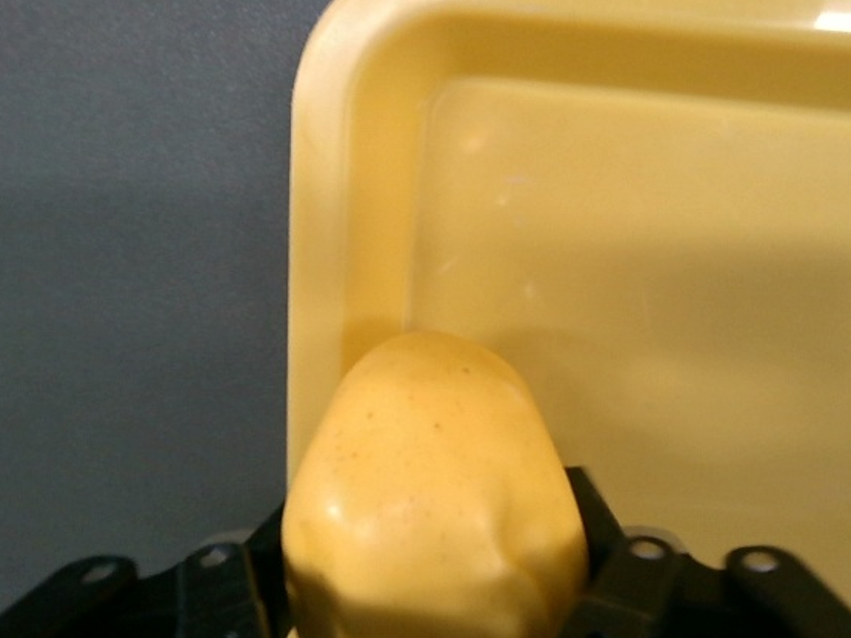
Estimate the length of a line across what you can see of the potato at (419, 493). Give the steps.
Physical size ≈ 5.7 cm
Endpoints: (290, 493), (571, 493)
Size in pixels = 571 − 290 = 281 px
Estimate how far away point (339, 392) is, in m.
0.13
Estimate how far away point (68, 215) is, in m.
0.17
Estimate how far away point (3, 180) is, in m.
0.17
